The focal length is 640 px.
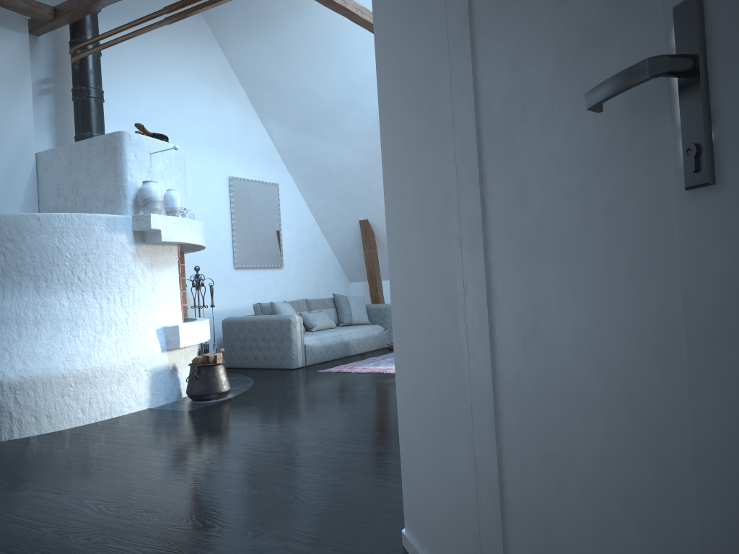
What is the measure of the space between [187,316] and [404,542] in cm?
589

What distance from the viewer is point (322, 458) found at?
337 cm

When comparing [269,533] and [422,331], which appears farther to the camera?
[269,533]

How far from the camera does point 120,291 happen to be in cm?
517

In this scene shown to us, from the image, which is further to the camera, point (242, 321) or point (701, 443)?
point (242, 321)

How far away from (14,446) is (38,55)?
394 centimetres

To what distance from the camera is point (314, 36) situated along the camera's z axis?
7.70 meters

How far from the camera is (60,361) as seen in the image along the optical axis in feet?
15.1

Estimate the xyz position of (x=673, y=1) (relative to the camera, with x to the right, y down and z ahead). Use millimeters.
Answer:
(358, -324, 753)

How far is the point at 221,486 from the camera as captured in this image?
2.99 metres

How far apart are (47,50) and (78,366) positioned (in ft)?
11.2

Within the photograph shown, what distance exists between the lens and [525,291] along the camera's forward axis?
1.20 metres

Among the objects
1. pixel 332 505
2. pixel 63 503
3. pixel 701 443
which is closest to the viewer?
pixel 701 443

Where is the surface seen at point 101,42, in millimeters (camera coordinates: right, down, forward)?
(-2845, -2485, 6790)

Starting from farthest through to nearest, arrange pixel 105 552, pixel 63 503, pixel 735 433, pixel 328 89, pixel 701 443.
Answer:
pixel 328 89 → pixel 63 503 → pixel 105 552 → pixel 701 443 → pixel 735 433

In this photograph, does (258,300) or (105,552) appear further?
(258,300)

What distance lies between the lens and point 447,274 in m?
1.64

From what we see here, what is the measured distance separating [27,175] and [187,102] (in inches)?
97.5

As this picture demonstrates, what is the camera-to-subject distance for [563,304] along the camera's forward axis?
106cm

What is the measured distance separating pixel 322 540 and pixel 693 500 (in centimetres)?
173

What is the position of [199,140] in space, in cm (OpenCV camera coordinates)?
(-210, -169, 791)

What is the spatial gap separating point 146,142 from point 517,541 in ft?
16.6

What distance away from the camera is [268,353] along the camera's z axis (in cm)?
733
